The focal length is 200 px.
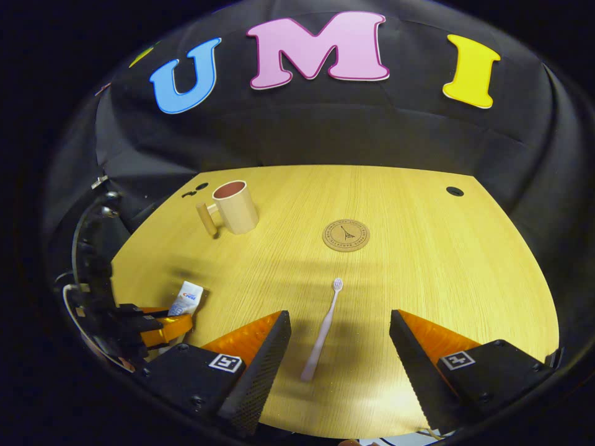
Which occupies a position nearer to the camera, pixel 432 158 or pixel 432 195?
pixel 432 195

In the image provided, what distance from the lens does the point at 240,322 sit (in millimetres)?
259

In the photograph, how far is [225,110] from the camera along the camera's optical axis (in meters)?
0.49

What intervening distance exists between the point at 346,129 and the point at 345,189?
0.20 metres

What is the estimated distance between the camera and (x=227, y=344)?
95 mm

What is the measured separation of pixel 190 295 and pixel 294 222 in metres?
0.27

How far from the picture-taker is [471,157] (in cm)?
41.1

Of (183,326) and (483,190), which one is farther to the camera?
(483,190)

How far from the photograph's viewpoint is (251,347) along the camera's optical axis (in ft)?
0.30

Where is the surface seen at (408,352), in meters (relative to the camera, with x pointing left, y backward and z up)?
(-0.061, -0.079, -0.087)

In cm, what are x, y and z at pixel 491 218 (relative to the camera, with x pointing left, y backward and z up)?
(-47.4, -31.5, 1.9)

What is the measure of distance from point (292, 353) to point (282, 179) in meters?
0.53

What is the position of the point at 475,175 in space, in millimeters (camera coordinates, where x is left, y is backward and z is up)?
(-590, -456, 196)

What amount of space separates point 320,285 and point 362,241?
0.12 meters

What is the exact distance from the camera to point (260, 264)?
0.35m

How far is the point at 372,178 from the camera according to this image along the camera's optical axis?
0.53 metres

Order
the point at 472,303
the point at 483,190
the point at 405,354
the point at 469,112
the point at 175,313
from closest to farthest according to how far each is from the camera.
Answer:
the point at 405,354 → the point at 472,303 → the point at 175,313 → the point at 469,112 → the point at 483,190

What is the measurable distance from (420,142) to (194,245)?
672 mm

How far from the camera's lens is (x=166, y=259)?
398mm

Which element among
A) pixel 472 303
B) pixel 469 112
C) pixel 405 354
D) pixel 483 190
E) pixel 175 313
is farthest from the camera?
pixel 483 190

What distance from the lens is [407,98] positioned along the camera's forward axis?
0.35 meters

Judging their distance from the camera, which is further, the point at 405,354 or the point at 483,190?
the point at 483,190

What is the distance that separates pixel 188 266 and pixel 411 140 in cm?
67.1
